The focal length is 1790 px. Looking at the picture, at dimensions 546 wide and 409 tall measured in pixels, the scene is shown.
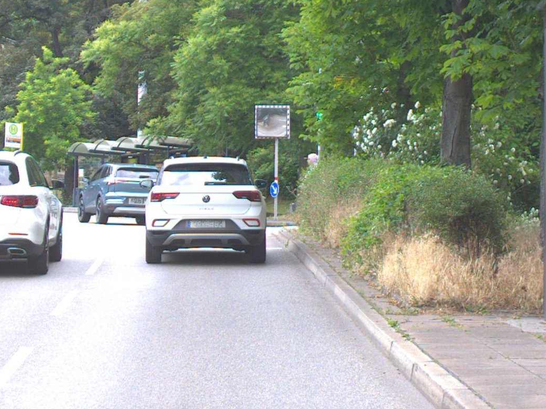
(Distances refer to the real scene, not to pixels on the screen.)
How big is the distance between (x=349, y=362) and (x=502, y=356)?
57.1 inches

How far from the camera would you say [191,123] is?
2430 inches

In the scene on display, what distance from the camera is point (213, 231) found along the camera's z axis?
24960 millimetres

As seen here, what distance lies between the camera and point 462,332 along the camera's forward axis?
49.8ft

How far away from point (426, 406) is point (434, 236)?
7897 mm

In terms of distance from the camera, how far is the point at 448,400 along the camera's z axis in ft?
37.1

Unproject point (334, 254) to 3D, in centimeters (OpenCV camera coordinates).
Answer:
(90, 73, 2619)

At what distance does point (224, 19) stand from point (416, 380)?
4210cm

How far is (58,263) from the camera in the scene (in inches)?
907

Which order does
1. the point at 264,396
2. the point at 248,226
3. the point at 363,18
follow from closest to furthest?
1. the point at 264,396
2. the point at 248,226
3. the point at 363,18

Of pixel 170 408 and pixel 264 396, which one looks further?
pixel 264 396

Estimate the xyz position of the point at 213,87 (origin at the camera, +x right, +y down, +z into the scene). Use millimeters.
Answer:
(-1934, -3773, 58085)

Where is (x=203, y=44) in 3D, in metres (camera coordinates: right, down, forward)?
(-2.39, -5.45, 61.37)

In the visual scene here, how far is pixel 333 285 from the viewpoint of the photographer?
73.5 feet

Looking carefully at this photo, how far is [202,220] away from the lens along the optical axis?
25.1 metres

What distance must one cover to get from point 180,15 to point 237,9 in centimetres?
381

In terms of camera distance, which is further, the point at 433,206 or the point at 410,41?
the point at 410,41

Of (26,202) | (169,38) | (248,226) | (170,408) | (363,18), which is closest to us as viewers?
(170,408)

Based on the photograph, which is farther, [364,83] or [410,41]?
[364,83]

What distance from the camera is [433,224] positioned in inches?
763

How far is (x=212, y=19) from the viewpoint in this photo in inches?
2167

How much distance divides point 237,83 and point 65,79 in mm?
23579

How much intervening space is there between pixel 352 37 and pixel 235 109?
20424 millimetres
